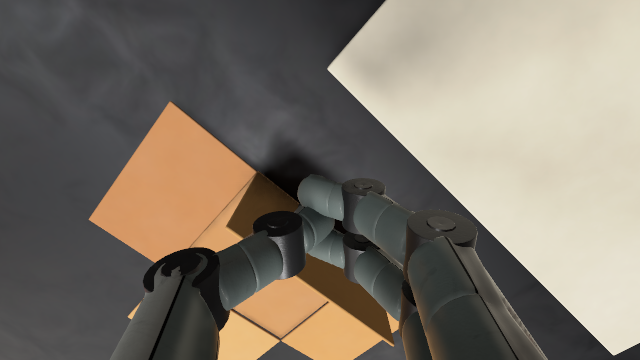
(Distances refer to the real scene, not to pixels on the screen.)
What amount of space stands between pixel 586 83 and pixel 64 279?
0.580 m

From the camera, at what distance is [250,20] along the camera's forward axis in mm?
230

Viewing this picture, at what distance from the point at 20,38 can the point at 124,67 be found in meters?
0.085

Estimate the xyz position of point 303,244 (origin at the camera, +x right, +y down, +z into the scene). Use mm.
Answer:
(-6, 24, 104)

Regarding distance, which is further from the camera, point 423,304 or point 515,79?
point 515,79

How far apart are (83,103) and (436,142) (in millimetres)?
325

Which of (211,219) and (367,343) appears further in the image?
(367,343)

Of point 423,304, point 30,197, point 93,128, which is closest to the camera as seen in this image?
point 423,304

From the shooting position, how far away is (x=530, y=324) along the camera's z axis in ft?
1.195

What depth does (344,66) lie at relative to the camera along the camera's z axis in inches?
9.17

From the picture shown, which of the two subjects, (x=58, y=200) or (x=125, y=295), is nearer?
(x=58, y=200)

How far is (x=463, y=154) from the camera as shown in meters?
0.262

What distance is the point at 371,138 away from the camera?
10.56 inches

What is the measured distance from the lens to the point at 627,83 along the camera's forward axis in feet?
0.776

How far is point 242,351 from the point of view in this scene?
0.380 meters

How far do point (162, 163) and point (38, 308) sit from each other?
0.286 metres

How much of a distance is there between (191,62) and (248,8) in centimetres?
6.7

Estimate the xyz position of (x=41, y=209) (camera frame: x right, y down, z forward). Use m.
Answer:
(-0.299, 0.032, 0.302)

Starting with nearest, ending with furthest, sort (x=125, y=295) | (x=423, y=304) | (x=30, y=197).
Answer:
(x=423, y=304)
(x=30, y=197)
(x=125, y=295)

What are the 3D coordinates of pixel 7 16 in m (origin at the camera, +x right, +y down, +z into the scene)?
(-0.256, -0.134, 0.230)

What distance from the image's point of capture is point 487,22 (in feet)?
0.720

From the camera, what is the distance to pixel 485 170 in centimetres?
26.9

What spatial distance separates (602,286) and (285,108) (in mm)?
409
